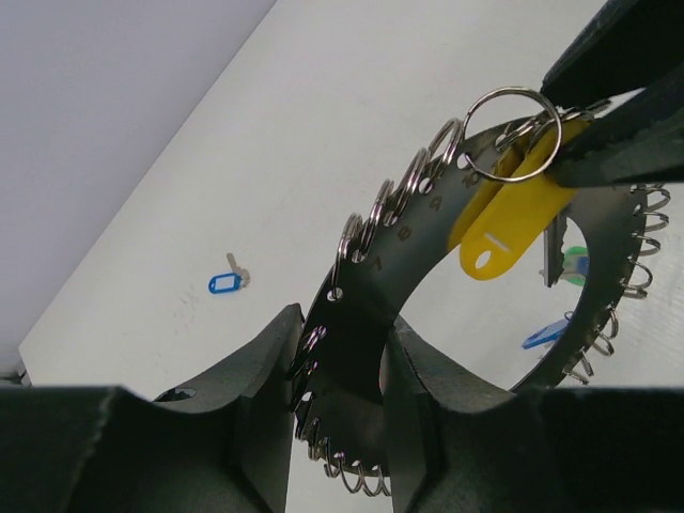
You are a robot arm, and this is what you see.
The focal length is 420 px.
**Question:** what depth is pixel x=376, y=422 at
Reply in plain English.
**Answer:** The distance between the camera and pixel x=376, y=422 comes out to 13.5cm.

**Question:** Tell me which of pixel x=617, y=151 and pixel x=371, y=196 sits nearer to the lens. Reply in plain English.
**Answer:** For pixel x=617, y=151 versus pixel x=371, y=196, closer to the camera is pixel x=617, y=151.

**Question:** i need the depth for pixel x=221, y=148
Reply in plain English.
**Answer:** Looking through the camera, pixel x=221, y=148 is about 57.9cm away.

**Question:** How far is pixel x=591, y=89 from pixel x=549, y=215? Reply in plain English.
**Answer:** The segment joining pixel x=591, y=89 and pixel x=549, y=215 has a length of 3.3cm.

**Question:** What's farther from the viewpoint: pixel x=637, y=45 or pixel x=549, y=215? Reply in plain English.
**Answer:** Seen from the camera, of pixel x=637, y=45 and pixel x=549, y=215 the further one is pixel x=549, y=215.

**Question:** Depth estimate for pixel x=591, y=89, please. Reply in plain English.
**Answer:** Pixel x=591, y=89 has a depth from the camera of 10.6cm.

